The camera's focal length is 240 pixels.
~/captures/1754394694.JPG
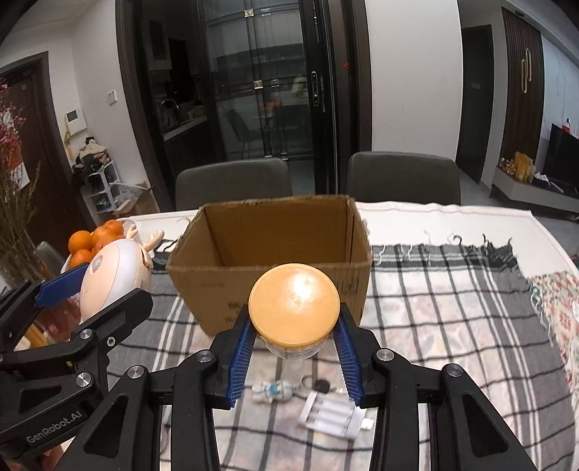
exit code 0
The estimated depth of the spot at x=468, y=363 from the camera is 0.239 meters.
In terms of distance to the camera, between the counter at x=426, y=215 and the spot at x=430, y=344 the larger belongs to the counter at x=426, y=215.
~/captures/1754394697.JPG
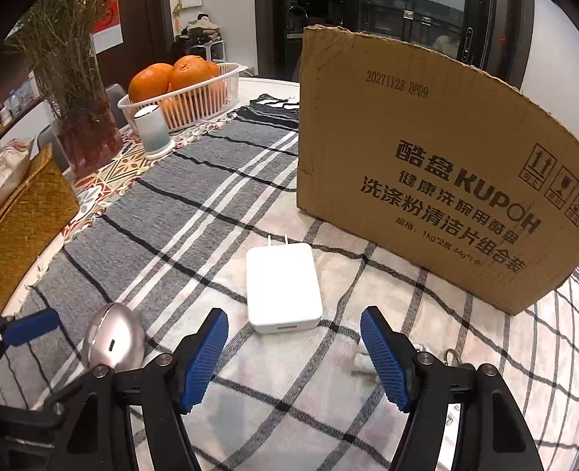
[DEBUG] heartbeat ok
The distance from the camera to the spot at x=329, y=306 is 0.156 meters.
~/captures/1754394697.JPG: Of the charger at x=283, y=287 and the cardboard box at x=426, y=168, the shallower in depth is the cardboard box.
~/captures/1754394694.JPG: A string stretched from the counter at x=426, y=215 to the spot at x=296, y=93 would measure 1.125 meters.
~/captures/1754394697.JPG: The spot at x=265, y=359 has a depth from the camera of 0.135 meters.
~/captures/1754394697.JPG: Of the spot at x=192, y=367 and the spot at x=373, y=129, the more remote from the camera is the spot at x=373, y=129.
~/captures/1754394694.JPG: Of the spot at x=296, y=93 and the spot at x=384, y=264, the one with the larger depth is the spot at x=296, y=93.
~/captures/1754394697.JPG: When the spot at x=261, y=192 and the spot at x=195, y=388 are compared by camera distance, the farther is the spot at x=261, y=192.
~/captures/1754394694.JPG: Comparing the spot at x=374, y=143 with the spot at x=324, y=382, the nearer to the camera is the spot at x=324, y=382.
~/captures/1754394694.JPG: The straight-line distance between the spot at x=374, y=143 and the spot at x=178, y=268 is 1.342 meters.
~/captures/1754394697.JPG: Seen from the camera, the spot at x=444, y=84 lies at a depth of 0.078 meters.
